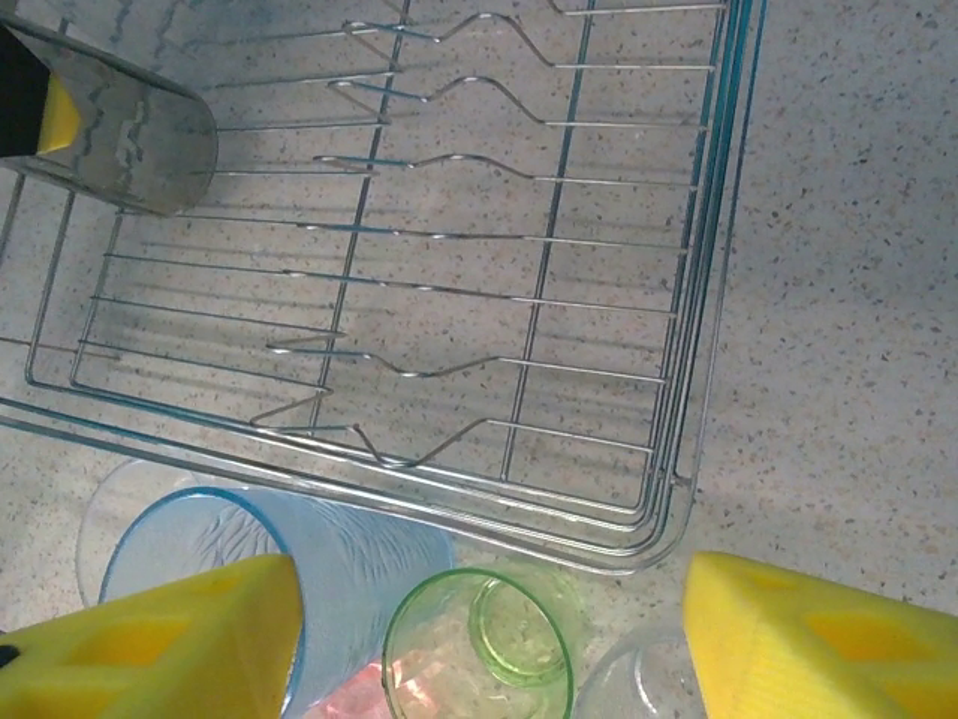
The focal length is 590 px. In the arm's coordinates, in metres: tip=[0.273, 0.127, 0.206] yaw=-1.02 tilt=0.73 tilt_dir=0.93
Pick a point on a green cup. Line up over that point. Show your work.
Green cup: pixel (479, 643)
Going straight down, the gripper lands at: (611, 525)
Gap right in the picture: about -0.072 m
Gap up in the picture: about -0.059 m
Picture right, in the arm's axes = (cos(yaw), sin(yaw)) = (cos(-1.02), sin(-1.02)) = (0.523, -0.852)
Picture up, in the arm's axes = (-sin(yaw), cos(yaw)) = (0.852, 0.523)
Move = gap right * picture right + gap up * picture up = -0.072 * (0.523, -0.852) + (-0.059) * (0.852, 0.523) = (-0.088, 0.030) m
Goal = tip + move = (0.273, 0.127) + (-0.088, 0.030) = (0.185, 0.157) m
Distance to move = sqrt((-0.088)^2 + 0.030^2) = 0.093 m
Already lined up (within 0.02 m)? 0.093 >= 0.02, so no
